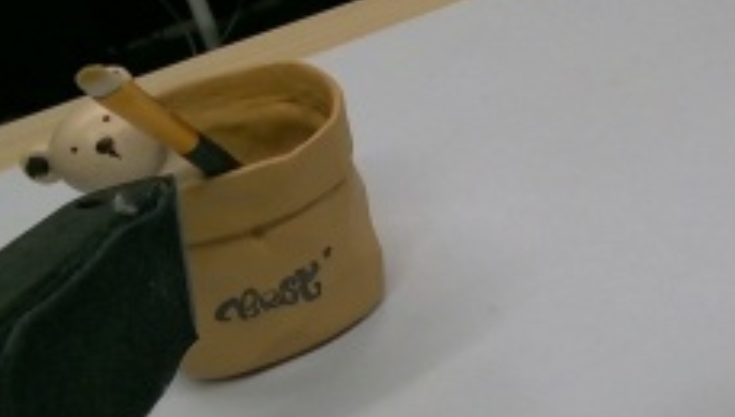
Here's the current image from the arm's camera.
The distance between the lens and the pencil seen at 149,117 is 6 in.
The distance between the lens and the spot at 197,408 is 9 in.
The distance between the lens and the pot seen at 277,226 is 8 in.
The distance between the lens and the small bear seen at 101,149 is 7 in.
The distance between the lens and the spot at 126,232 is 3 in.
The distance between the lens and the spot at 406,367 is 9 in.
